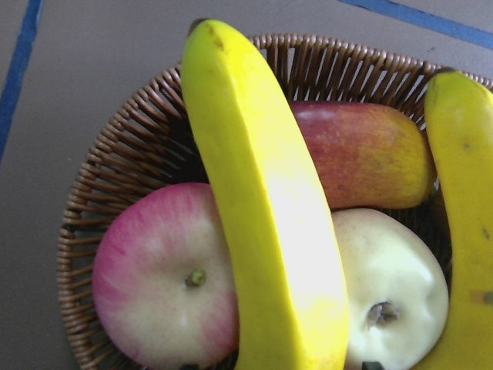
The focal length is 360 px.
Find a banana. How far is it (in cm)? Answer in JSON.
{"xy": [274, 212], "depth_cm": 11.1}
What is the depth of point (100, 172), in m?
0.176
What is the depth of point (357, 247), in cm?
15.1
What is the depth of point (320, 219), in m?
0.118
